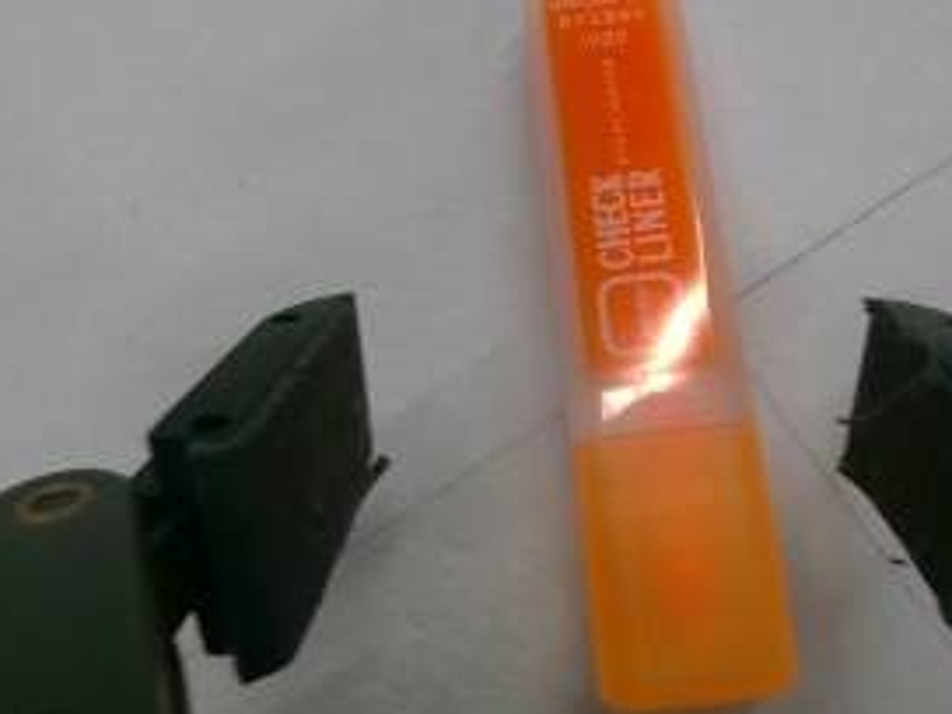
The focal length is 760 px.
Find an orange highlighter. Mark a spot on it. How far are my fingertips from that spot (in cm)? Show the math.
Where the fingertips would meet: pixel (593, 387), depth ~ 10.8 cm
Orange highlighter: pixel (687, 582), depth ~ 9.8 cm
Forward = object depth - fingertip depth = 9.8 - 10.8 = -1.0 cm
Right of the fingertips ~ 1.2 cm
Down from the fingertips ~ 2.6 cm
Total distance = sqrt(forward**2 + right**2 + down**2) = sqrt((-1.0)**2 + 1.2**2 + 2.6**2) = 3.0 cm
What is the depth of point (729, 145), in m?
0.13
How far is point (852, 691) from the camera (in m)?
0.11
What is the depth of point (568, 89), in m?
0.11
